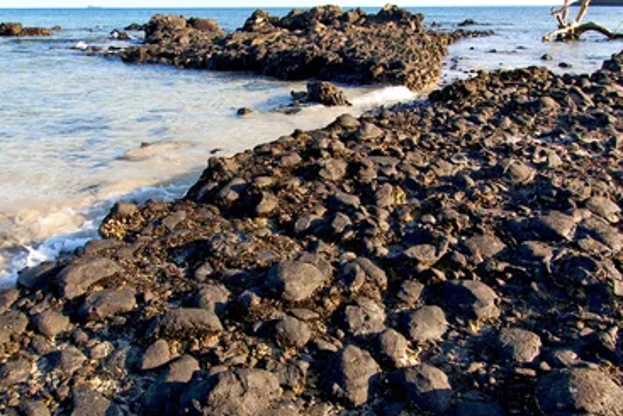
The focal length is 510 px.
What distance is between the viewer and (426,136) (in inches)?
309

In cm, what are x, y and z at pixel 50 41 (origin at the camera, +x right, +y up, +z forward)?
(-1925, 1216, 3747)

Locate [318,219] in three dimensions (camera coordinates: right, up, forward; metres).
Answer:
(0.06, -0.12, 4.87)

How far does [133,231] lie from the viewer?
15.8 ft

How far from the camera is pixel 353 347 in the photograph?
315cm

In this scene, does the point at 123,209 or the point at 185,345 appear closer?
the point at 185,345

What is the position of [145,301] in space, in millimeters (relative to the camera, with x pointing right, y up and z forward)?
(-1220, -685, 3640)

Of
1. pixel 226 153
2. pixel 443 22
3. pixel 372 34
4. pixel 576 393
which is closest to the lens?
pixel 576 393

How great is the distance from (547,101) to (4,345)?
958 centimetres

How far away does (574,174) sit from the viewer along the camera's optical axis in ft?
20.9

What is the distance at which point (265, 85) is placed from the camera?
17311 millimetres

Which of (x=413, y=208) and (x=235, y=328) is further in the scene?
(x=413, y=208)

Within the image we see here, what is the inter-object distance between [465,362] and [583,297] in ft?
4.14

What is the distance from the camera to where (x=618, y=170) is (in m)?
6.49

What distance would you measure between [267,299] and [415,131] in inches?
217

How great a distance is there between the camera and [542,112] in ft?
30.8

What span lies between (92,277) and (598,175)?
5.75 meters

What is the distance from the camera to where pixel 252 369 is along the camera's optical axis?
2.87 metres

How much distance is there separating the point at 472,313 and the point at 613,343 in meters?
0.84

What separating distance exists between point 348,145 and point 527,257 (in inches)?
137

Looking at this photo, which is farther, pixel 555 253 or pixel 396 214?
pixel 396 214

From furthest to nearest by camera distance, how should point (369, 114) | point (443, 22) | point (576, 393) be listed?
1. point (443, 22)
2. point (369, 114)
3. point (576, 393)

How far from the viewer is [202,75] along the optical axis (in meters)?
20.1
